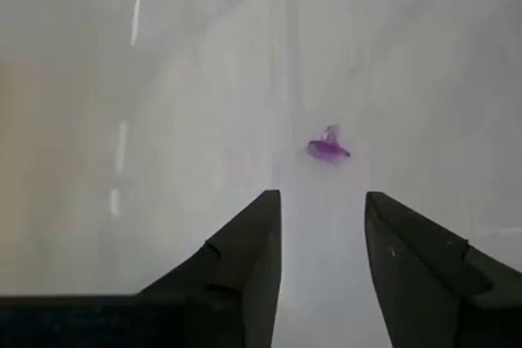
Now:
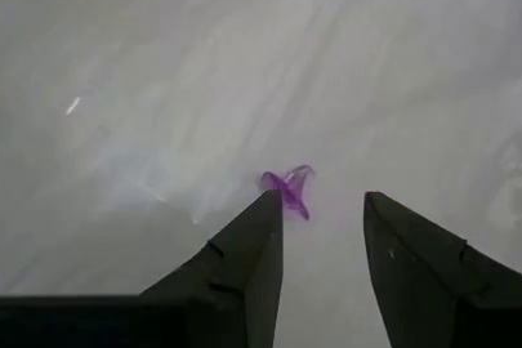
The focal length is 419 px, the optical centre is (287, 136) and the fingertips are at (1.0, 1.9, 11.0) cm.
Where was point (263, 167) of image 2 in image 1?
[303, 137]
